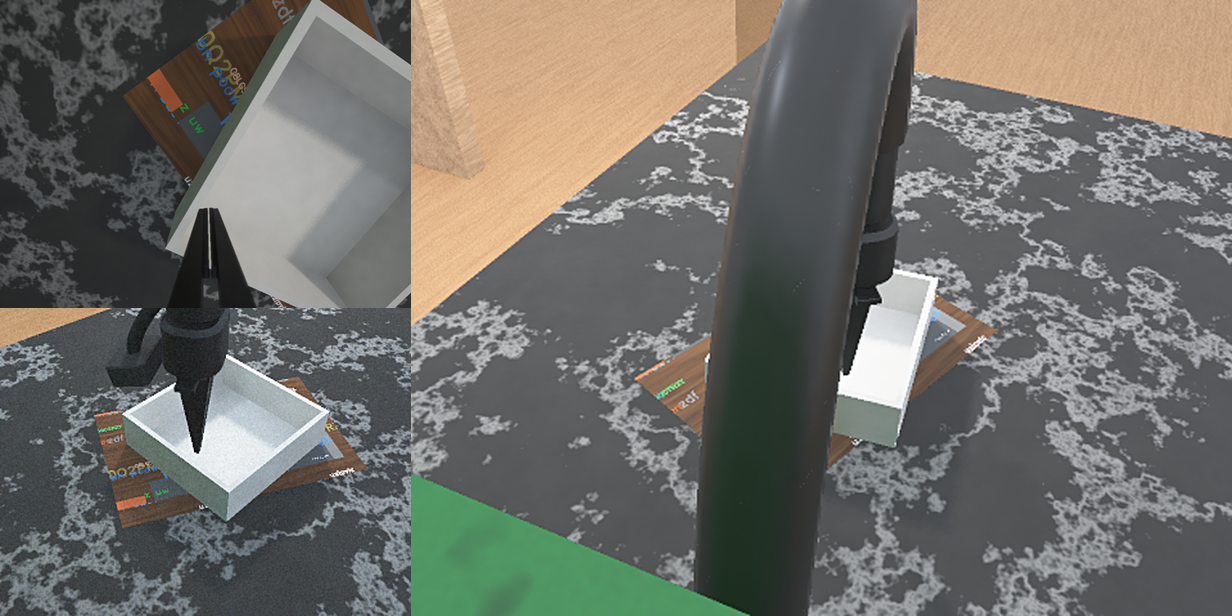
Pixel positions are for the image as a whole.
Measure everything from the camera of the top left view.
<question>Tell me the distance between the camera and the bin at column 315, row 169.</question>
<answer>Depth: 17.7 cm.</answer>
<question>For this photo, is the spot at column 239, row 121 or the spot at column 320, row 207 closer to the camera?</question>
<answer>It's the spot at column 239, row 121.</answer>
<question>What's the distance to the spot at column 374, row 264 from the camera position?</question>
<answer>Somewhere near 17.5 cm.</answer>
